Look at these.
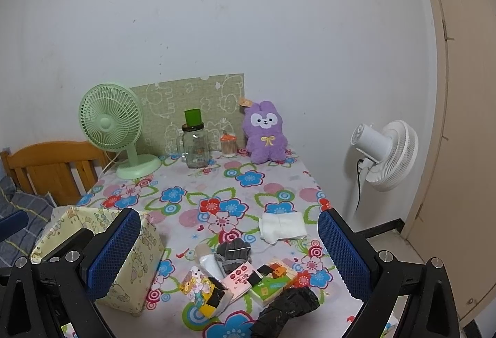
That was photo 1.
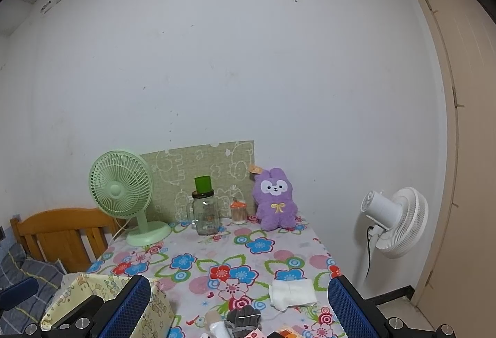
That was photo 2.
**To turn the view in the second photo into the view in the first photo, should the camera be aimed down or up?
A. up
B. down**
B. down

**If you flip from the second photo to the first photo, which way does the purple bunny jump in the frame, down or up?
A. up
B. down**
A. up

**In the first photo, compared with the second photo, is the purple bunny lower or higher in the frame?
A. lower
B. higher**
B. higher

